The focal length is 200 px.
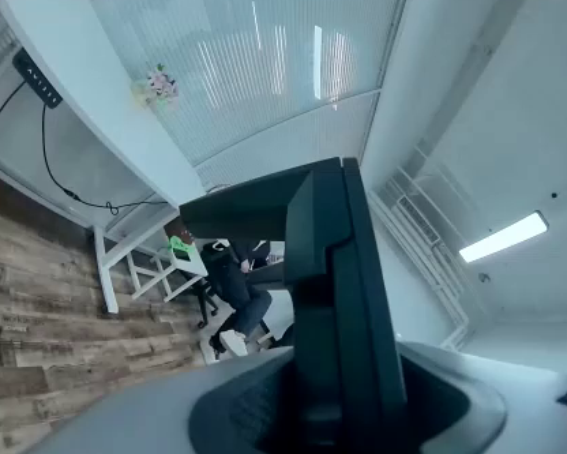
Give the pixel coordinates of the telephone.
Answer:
[340,316]

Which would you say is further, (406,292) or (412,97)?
(406,292)

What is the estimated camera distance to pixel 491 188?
5.133ft

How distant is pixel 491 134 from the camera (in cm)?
130.8

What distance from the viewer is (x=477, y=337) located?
1.948 meters

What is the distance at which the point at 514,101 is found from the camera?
93.4cm

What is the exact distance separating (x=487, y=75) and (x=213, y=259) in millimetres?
2948

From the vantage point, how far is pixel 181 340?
1441mm

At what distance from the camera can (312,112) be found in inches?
55.09

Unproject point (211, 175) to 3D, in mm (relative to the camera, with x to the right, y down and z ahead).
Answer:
(-503, -358, 1455)

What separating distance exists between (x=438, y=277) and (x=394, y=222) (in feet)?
3.605

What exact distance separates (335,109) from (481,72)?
1.502m

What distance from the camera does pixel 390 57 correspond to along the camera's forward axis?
1131mm

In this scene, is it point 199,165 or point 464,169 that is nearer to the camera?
point 199,165

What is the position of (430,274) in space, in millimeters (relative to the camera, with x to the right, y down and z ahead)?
(2203, 730, 2547)

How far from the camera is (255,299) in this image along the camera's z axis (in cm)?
162.5

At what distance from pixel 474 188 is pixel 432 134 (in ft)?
3.097

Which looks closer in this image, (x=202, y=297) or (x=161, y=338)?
(x=161, y=338)
